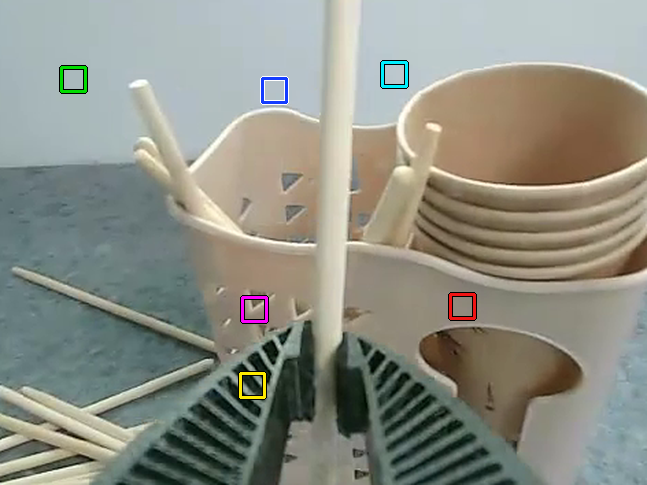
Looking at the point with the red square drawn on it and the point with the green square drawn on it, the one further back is the point with the green square drawn on it.
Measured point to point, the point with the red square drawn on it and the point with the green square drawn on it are 44.8 centimeters apart.
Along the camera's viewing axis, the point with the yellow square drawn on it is 11.1 centimeters out.
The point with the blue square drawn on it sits 52.4 centimeters from the camera.
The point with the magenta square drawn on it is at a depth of 22.0 centimeters.
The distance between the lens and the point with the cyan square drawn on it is 51.1 centimeters.
